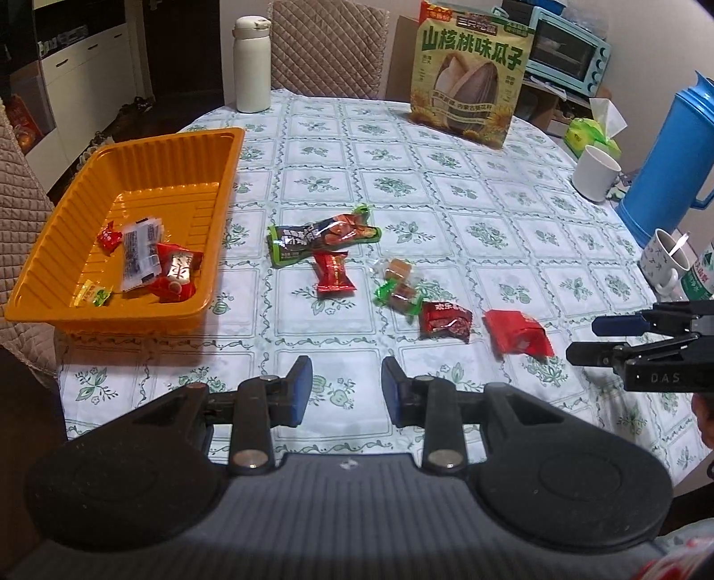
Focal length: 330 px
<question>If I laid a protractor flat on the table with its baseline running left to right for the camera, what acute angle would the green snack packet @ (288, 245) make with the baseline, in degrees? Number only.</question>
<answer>27</answer>
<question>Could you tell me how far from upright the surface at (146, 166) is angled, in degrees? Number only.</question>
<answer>14</answer>
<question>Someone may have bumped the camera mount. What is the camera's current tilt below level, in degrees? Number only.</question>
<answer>52</answer>
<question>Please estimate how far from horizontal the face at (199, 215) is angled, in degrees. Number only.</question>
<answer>1</answer>
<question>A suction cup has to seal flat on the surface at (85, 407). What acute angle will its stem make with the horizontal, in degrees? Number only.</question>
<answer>90</answer>
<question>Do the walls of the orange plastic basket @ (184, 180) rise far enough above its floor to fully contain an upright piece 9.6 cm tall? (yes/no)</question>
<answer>no</answer>
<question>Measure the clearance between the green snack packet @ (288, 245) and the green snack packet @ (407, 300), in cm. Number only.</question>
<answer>5.8</answer>
